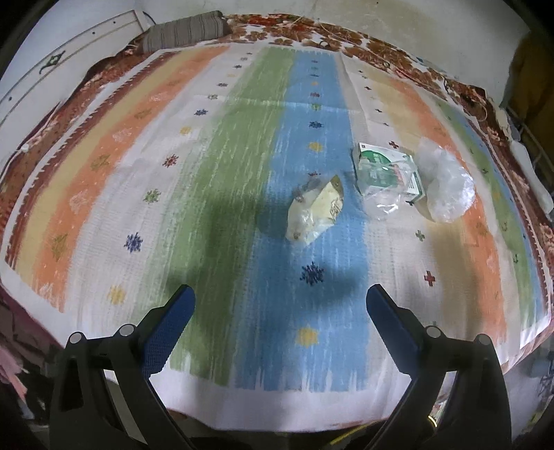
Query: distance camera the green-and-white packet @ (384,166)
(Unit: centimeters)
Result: about 24.8 centimeters
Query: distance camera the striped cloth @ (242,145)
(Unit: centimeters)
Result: about 26.7 centimeters
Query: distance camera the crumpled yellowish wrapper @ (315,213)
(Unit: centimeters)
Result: about 18.9 centimeters
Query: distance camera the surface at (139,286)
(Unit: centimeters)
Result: about 16.9 centimeters
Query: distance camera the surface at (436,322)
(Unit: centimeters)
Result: about 17.5 centimeters
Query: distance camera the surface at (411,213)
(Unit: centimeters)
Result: about 24.7 centimeters
